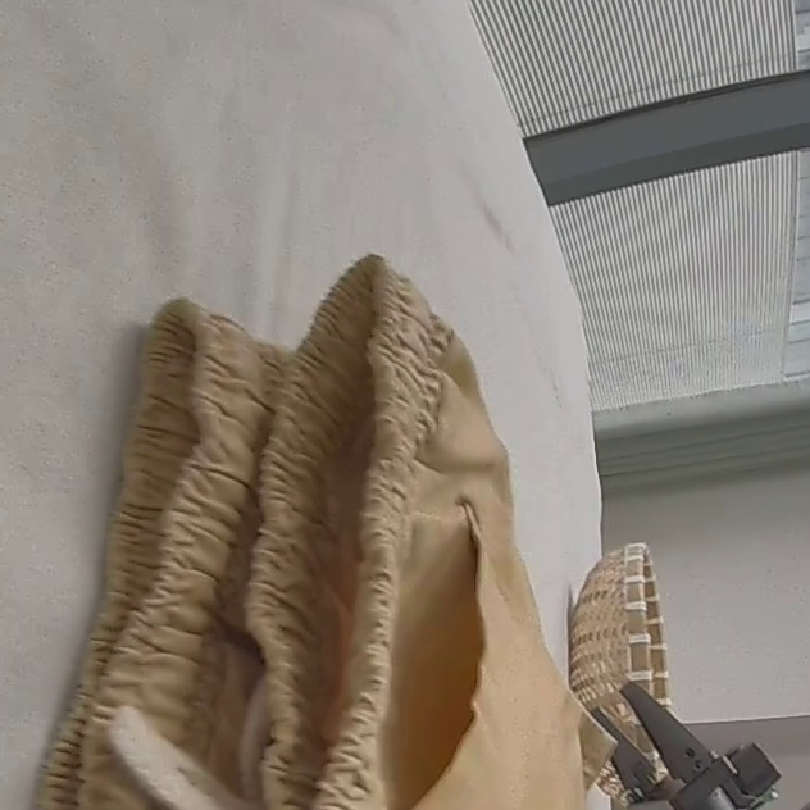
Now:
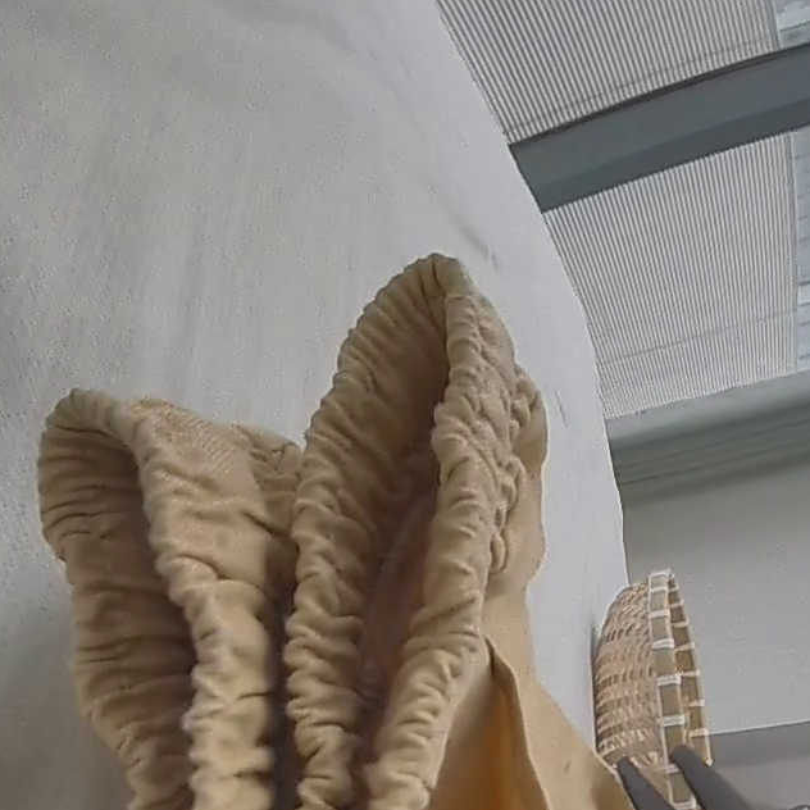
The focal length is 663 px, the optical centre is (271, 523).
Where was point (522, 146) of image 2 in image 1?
[538, 140]
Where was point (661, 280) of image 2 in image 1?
[662, 282]
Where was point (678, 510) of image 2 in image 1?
[668, 504]
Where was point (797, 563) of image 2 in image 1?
[769, 569]
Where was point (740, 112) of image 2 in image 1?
[752, 127]
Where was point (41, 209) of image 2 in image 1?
[190, 142]
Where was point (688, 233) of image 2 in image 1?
[692, 240]
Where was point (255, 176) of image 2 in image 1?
[331, 140]
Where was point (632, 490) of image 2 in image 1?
[615, 485]
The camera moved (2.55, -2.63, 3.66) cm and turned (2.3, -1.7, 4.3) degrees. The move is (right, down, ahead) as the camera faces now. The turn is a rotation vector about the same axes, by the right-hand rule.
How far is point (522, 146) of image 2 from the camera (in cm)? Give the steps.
In image 1: (538, 140)
Lens distortion: too large to triangulate
Estimated depth ≈ 120.1 cm
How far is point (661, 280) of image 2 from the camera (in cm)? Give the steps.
In image 1: (662, 282)
Lens distortion: too large to triangulate
Estimated depth ≈ 133.8 cm
